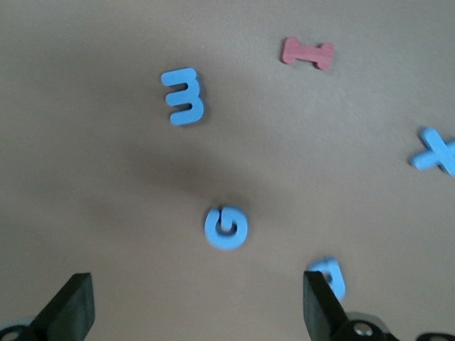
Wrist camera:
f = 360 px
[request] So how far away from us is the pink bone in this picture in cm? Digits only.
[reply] 23.6
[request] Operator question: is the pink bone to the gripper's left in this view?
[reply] Nope
